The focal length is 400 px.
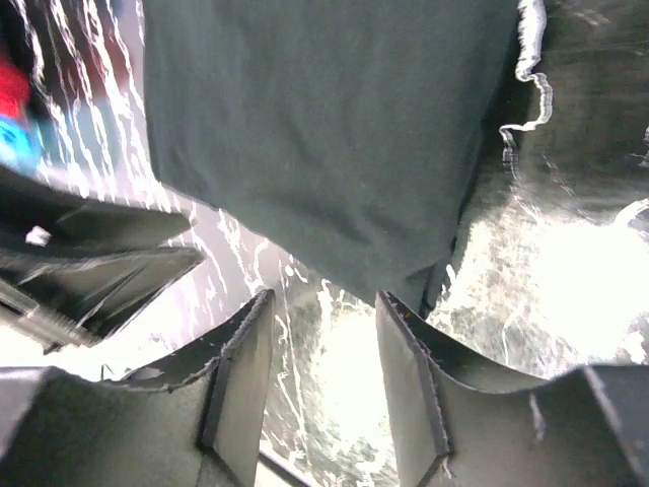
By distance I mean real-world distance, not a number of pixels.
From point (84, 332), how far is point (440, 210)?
0.216 m

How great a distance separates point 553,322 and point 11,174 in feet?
0.979

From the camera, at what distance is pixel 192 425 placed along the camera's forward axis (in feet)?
0.203

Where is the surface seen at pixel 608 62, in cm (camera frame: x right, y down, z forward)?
(10.2, -6.7, 14.3)

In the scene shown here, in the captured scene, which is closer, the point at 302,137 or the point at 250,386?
the point at 250,386

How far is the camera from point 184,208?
14.49 inches

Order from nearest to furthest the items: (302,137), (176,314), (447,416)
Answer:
(447,416), (302,137), (176,314)

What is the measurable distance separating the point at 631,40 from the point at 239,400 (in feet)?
0.565

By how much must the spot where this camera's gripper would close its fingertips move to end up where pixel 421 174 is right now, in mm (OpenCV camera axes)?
(45, -54, 35)

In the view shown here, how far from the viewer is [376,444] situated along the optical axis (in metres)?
0.324

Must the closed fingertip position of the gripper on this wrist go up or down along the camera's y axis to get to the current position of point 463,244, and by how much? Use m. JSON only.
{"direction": "up", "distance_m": 0.021}

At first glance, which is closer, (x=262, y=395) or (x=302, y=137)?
(x=262, y=395)

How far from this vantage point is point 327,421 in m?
0.356

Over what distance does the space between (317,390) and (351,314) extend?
0.105m

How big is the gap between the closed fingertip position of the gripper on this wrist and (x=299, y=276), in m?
0.153

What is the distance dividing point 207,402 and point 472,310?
0.180m

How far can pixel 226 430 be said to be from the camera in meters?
0.081

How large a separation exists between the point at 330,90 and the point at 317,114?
0.043 ft

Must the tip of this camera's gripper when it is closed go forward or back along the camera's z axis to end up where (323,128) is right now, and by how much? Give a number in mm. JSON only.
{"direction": "forward", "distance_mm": 50}

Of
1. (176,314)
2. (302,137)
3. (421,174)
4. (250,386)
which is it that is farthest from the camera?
(176,314)

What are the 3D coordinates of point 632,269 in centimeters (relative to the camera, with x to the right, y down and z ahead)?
(12.6, 0.9, 16.3)

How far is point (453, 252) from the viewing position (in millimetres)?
211

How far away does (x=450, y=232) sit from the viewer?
19.7cm

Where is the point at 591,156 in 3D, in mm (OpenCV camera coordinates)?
(105, -36, 157)

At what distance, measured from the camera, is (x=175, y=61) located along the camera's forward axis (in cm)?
26.5

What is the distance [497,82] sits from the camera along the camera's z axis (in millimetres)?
167

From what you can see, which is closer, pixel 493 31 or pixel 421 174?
pixel 493 31
